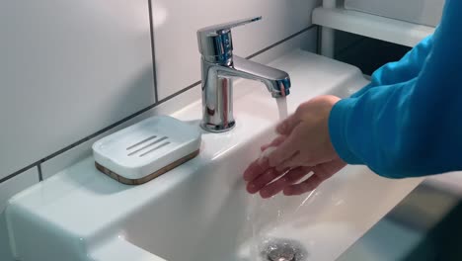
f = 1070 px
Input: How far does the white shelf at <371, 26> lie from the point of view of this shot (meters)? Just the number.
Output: 1.58
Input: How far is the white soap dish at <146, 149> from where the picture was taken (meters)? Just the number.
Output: 1.32
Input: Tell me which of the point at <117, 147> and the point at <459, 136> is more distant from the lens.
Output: point at <117, 147>
